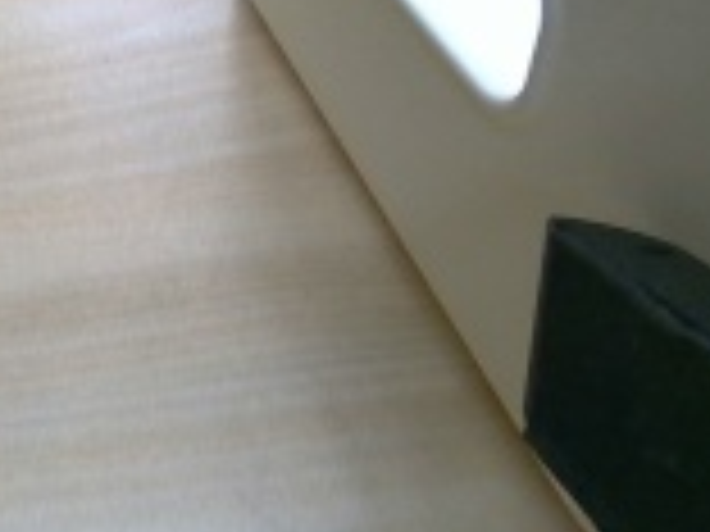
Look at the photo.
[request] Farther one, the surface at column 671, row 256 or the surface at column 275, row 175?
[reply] the surface at column 275, row 175
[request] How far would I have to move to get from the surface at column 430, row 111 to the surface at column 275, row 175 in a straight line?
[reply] ~4.5 cm
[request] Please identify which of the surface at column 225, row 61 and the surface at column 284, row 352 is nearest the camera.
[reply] the surface at column 284, row 352
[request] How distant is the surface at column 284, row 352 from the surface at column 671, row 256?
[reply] ~7.9 cm
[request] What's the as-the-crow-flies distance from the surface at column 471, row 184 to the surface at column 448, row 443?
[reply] ~4.1 cm
